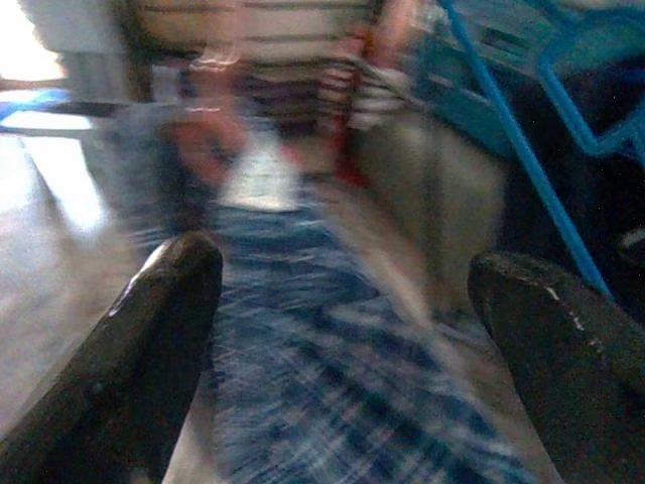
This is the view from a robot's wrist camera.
[request] How far off is pixel (x=131, y=357) from whoever took this picture?
[reply] 6.0 centimeters
[request] How far off is pixel (x=562, y=295) from whoever took this picture?
[reply] 7.2 centimeters
[request] How far off is pixel (x=159, y=346) from whoever took this picture?
[reply] 6.7 centimeters
[request] How far off is pixel (x=552, y=414) from whoever took this picture?
[reply] 7.2 centimeters
[request] How far off is pixel (x=556, y=338) from whoever took this picture?
[reply] 7.1 centimeters
